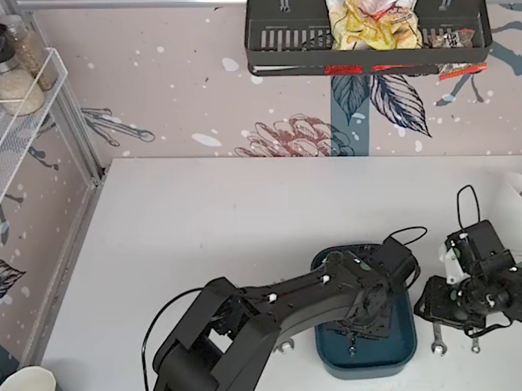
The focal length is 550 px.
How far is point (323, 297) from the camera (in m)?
0.640
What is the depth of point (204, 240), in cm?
111.8
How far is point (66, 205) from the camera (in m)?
1.195
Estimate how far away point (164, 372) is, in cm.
56.8
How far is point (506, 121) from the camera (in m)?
1.216
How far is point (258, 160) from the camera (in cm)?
127.0
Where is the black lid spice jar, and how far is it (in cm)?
(16, 94), 84.6 cm
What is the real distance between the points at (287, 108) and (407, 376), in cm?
61.1
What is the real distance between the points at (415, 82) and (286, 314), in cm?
71.9
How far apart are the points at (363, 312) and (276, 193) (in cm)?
57.6
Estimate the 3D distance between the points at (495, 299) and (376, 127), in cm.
61.9
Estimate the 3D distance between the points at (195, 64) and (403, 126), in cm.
46.3
